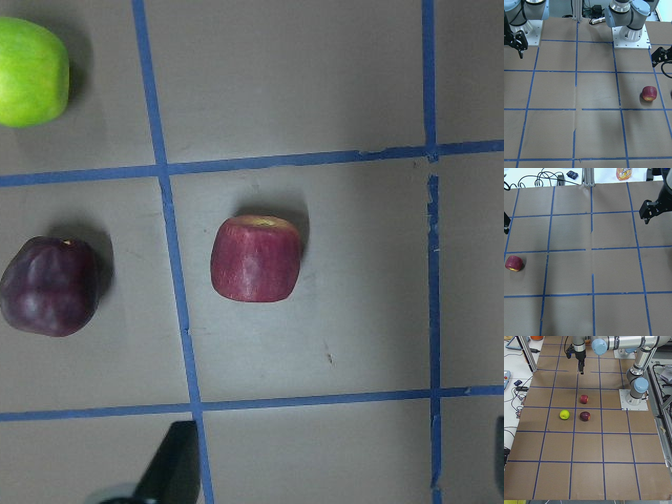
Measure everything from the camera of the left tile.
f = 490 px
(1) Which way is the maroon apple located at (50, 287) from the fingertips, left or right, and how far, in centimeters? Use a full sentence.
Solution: To line the gripper up with the maroon apple located at (50, 287), it needs to move 22.5 centimeters left.
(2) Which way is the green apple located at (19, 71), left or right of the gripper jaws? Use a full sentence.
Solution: The green apple located at (19, 71) lies to the gripper's left.
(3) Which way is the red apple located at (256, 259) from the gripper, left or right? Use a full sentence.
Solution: Relative to my fingers, the red apple located at (256, 259) is on my left.
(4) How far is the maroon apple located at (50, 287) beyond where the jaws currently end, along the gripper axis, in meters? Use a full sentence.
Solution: The gripper's remaining advance to be level with the maroon apple located at (50, 287) is 0.241 meters.
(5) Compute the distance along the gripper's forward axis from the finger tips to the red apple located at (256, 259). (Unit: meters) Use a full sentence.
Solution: The gripper's remaining advance to be level with the red apple located at (256, 259) is 0.227 meters.
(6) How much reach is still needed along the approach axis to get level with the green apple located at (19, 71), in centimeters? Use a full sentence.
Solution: Ignoring sideways offset, the green apple located at (19, 71) is ahead of the fingertips along the approach axis by 21.2 centimeters.
